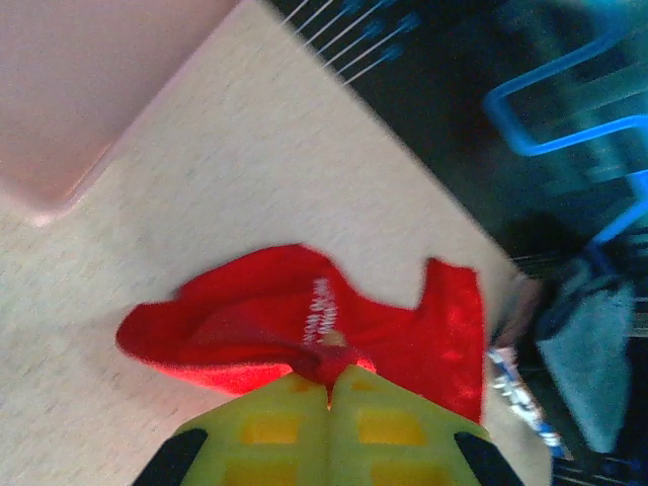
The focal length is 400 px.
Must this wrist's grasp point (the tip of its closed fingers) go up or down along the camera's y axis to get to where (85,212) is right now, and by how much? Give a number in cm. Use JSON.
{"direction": "up", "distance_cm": 5.9}

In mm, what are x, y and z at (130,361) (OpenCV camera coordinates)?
(-158, 97, 319)

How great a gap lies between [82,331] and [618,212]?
709 millimetres

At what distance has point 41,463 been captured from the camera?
27.4 cm

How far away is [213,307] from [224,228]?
0.08 metres

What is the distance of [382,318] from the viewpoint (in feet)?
1.71

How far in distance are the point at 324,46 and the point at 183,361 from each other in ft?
1.34

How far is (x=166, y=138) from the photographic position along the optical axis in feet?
1.20

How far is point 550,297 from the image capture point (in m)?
0.67

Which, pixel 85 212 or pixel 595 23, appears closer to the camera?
pixel 85 212

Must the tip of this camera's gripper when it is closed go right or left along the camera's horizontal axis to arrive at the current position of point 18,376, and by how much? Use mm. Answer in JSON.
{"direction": "left", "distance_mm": 214}

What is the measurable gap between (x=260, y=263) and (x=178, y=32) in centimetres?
24.4

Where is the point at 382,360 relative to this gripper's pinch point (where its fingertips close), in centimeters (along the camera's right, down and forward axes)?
(7.3, 11.7, 40.9)

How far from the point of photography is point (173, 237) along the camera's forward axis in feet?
1.17

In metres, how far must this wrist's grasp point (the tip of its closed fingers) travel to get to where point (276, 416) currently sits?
0.03

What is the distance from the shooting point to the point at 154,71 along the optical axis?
0.37 m

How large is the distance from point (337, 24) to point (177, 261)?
0.34m

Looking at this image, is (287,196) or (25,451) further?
(287,196)

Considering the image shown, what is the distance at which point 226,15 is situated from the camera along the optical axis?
16.81 inches

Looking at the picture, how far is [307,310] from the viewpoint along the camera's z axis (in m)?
0.43

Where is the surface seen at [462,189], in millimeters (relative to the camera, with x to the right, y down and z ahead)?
(231, -88, 657)

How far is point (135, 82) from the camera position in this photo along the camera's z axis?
1.157 ft

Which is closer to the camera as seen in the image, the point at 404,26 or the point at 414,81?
the point at 404,26

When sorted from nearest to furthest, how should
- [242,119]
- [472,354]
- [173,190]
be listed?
[173,190], [242,119], [472,354]

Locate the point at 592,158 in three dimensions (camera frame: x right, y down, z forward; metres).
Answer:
(0.363, -0.113, 0.527)

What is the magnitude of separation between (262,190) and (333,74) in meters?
0.21

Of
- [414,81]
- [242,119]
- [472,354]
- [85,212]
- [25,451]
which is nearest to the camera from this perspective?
[25,451]
